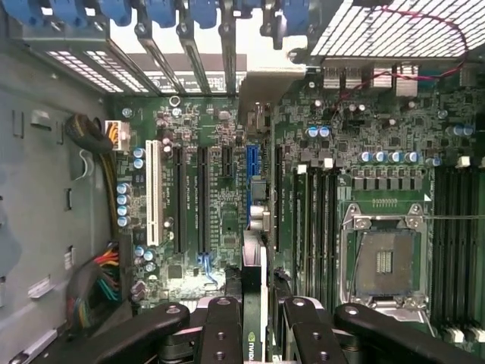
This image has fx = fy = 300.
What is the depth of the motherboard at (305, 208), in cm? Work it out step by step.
Real size ≈ 30.9 cm
Edges: (118, 198), (477, 219)
Size in pixels = sqrt((477 - 118)^2 + (219 - 198)^2) = 360 px
Distance from the camera = focal length * real size / size in pixels = 300 * 30.9 / 360 = 25.8 cm
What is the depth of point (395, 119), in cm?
25.5
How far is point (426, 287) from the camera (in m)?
0.261
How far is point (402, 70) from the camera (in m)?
0.224
